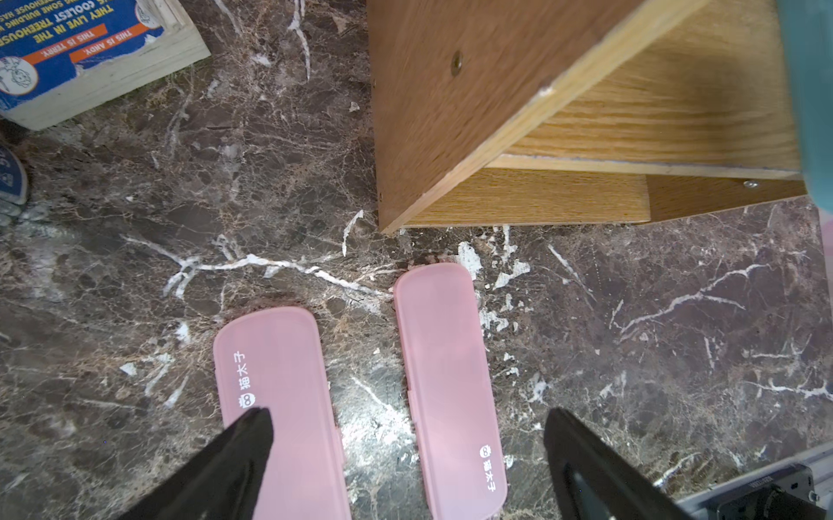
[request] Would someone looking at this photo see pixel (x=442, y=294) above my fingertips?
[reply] Yes.
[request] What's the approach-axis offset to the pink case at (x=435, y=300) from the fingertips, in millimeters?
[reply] Still 155mm.
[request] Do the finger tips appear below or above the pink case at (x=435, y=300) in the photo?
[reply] The finger tips appear below the pink case at (x=435, y=300) in the photo.
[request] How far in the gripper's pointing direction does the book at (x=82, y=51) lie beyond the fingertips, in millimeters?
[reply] Around 169mm forward.
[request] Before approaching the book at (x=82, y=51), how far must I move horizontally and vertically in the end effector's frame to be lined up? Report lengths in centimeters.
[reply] Go 21.5cm to the left and 11.7cm up.
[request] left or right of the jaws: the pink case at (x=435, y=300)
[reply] I'd say right.
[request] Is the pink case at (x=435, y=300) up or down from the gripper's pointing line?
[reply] Move down.
